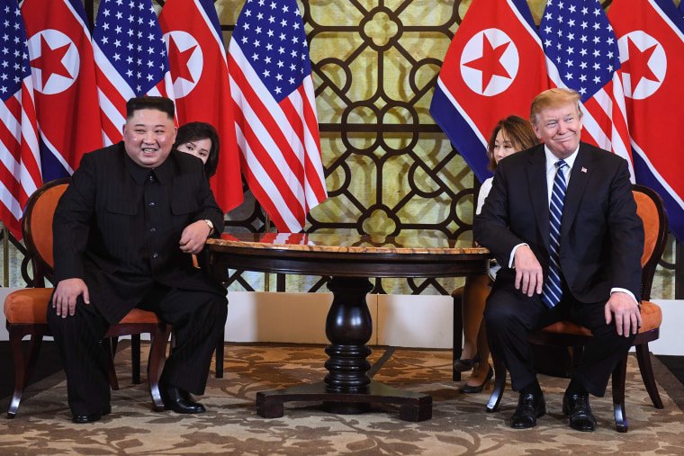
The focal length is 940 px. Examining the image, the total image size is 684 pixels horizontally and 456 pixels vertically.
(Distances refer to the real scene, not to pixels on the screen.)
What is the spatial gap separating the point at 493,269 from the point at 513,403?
91 centimetres

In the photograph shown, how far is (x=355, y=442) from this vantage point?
3.18 meters

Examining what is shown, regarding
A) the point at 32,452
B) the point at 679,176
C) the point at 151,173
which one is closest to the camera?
the point at 32,452

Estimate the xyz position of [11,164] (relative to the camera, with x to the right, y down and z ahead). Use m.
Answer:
(-1.88, -0.36, 5.35)

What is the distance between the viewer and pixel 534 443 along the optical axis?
10.5 feet

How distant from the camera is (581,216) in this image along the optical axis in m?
3.46

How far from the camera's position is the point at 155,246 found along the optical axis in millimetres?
3615

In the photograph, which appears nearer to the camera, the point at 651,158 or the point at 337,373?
the point at 337,373

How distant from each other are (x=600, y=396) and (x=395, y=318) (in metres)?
2.28

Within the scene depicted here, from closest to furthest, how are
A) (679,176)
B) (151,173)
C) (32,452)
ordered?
1. (32,452)
2. (151,173)
3. (679,176)

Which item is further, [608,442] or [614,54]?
[614,54]

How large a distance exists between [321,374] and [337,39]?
2.10 m

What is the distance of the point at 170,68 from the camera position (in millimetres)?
5387

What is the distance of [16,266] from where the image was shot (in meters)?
5.79

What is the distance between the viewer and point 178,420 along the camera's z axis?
11.4 feet

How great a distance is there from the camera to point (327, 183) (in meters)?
5.63

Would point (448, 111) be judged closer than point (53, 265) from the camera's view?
No

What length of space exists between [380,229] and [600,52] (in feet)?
5.29

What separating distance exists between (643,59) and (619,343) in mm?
2428

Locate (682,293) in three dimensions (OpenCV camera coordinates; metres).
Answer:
(2.00, 0.38, 5.50)

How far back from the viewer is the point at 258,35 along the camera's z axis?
17.5ft

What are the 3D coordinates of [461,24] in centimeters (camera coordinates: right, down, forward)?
(67, -114, 529)

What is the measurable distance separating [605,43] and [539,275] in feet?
7.68
